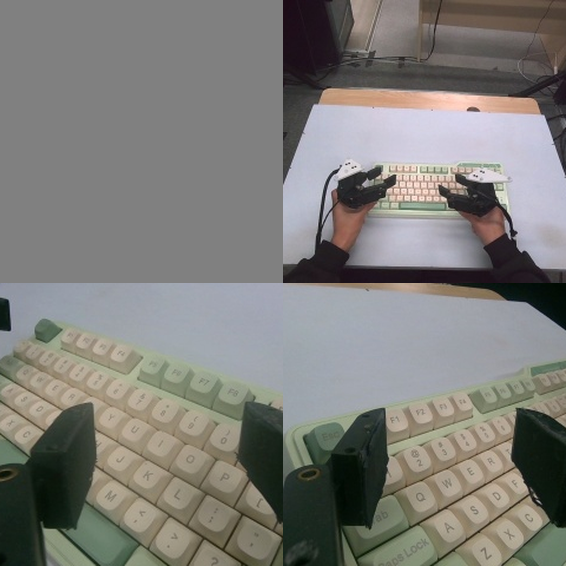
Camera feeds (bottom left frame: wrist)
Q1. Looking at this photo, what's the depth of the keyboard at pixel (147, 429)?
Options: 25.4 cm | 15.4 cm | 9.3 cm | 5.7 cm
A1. 15.4 cm

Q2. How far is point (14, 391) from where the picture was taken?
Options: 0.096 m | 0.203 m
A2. 0.203 m

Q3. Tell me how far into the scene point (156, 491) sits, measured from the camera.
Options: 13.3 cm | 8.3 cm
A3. 13.3 cm

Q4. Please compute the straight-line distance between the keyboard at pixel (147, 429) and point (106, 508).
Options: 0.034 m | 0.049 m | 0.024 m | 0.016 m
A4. 0.049 m

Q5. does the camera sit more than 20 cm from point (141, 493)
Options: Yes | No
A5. No

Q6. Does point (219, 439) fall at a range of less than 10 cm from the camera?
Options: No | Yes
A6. No

